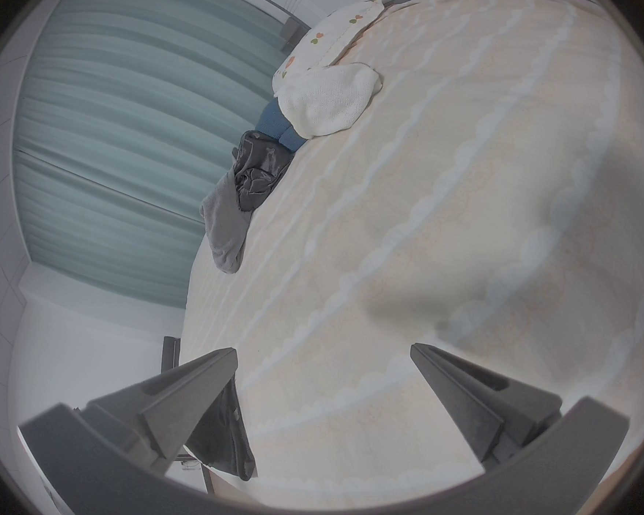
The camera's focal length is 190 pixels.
Q: how far between pixel 276,422 and pixel 376,309
Give it in mm. Reply in plain English.
A: It's about 191 millimeters.
Q: the depth at pixel 426,96? Give it in mm. Reply in plain English.
A: The camera is 144 millimeters from pixel 426,96.
Q: How far does pixel 345,218 lie from the point of view of this shot? Give it in mm. Reply in plain English.
A: Depth: 189 millimeters.
